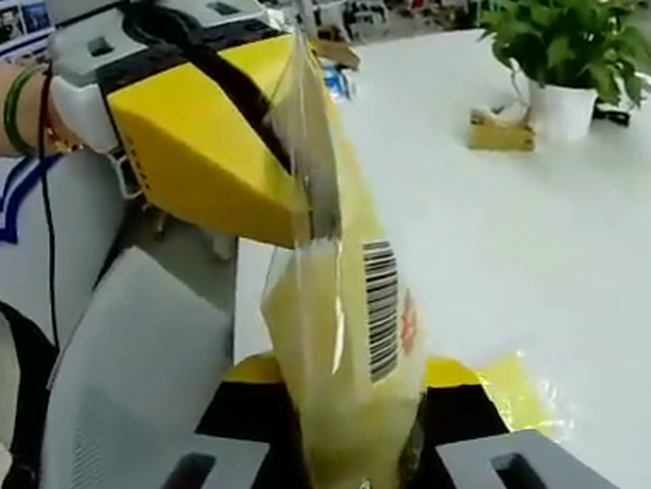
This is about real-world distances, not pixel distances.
The spot at x=159, y=327 and the spot at x=334, y=69 are 106 centimeters apart.
As for the spot at x=159, y=327 and the spot at x=130, y=16, the farther away is the spot at x=159, y=327.
Relative to the camera, the spot at x=60, y=264 sits at a depth of 147 centimeters.
The estimated distance from the spot at x=154, y=86 to the spot at x=130, y=16 is 8 centimeters.
The estimated distance from the spot at x=387, y=382 to the spot at x=60, y=264 is 195 centimeters.
In this image, the depth of the spot at x=334, y=69 is roughly 113 centimeters.
The z-distance from the camera to the spot at x=154, y=86 is 6 centimeters.
